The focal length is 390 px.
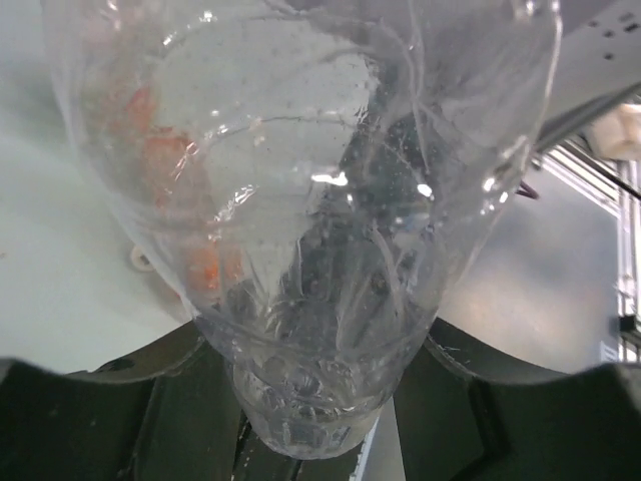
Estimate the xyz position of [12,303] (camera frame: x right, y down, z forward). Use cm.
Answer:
(-28.0, 5.4, 34.9)

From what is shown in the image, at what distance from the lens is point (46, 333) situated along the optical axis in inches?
13.79

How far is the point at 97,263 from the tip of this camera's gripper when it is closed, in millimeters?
325

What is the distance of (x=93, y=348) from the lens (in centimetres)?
36.0

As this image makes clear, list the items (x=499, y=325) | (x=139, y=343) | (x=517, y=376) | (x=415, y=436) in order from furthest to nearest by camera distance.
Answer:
(x=499, y=325) → (x=139, y=343) → (x=415, y=436) → (x=517, y=376)

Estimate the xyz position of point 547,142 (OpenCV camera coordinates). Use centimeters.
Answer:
(41.1, -18.5, 71.4)

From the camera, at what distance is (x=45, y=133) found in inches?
16.22

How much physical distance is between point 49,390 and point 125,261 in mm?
398

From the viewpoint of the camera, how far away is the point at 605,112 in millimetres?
636

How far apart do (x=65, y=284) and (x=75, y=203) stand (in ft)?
0.28

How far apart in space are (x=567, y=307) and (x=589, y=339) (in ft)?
0.19

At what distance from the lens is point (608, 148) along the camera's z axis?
783mm

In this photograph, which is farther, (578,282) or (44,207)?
(578,282)

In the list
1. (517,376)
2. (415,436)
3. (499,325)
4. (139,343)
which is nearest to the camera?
(517,376)

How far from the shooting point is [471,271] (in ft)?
1.84

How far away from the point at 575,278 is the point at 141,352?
0.72 m

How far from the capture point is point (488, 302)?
55.2cm

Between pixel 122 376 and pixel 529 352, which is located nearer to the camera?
pixel 122 376

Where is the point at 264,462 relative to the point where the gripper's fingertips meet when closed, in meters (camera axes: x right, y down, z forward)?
(-0.055, 0.195, 0.228)

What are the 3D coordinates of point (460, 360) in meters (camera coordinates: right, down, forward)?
(0.026, 0.022, 0.075)

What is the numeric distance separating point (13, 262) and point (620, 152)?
3.337ft

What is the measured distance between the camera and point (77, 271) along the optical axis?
0.38m

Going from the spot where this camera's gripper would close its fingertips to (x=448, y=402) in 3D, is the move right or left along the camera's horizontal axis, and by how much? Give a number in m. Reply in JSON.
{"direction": "right", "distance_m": 0.023}

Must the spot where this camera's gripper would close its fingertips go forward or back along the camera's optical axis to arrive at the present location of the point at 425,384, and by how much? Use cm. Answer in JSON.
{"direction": "back", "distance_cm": 6.8}

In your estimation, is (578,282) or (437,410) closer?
(437,410)

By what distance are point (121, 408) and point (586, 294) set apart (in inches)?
29.41

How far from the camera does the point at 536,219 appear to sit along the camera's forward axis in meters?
0.66
